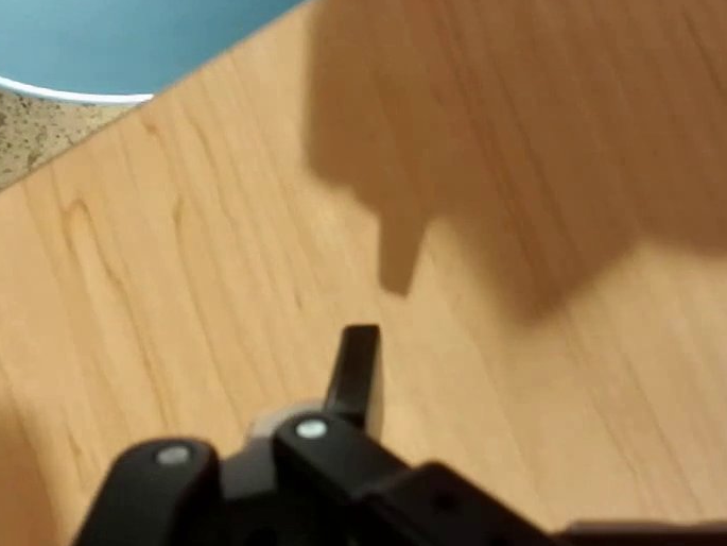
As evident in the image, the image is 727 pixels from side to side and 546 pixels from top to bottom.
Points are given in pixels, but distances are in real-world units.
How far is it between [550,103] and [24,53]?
0.369m

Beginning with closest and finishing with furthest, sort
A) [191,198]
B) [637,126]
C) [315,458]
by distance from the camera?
[315,458]
[637,126]
[191,198]

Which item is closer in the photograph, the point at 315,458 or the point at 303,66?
the point at 315,458

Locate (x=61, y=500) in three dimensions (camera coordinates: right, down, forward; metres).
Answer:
(-0.083, 0.064, 0.228)

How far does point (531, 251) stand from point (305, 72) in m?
0.075

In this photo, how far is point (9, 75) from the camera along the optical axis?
1.443 feet

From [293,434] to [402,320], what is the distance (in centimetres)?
7.8

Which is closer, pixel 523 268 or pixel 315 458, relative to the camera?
pixel 315 458

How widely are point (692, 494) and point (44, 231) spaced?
188 mm

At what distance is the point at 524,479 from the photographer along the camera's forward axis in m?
0.174

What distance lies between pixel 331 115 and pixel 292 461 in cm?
11.1

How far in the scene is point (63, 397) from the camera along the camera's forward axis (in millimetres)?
230

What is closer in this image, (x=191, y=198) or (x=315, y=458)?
(x=315, y=458)

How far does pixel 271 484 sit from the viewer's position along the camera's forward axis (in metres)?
0.113

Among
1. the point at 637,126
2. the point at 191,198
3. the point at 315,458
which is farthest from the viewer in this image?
the point at 191,198

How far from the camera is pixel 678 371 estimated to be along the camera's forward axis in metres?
0.162

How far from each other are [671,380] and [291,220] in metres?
0.101

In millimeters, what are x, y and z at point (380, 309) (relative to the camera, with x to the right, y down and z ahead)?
(4, 9, 191)

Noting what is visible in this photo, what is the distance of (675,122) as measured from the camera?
0.165 m

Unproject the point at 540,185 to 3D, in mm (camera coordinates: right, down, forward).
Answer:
(41, -20, 176)

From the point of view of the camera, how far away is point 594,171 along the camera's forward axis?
0.563 feet

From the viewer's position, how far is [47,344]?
234mm

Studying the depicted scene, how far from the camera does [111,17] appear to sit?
0.519m
